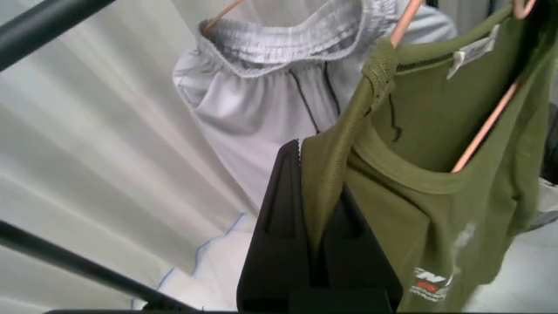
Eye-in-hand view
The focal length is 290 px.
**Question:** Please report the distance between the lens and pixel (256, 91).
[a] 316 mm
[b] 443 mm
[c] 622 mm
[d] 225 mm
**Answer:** [b]

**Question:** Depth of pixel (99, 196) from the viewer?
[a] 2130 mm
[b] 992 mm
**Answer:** [b]

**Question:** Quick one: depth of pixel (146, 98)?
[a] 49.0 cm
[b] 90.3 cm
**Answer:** [b]

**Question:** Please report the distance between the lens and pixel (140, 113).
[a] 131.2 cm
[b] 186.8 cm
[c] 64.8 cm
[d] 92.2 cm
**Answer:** [d]

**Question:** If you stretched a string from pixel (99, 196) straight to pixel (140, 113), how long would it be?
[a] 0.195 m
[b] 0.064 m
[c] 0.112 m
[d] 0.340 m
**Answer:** [d]

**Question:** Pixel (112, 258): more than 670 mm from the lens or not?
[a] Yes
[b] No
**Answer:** [a]

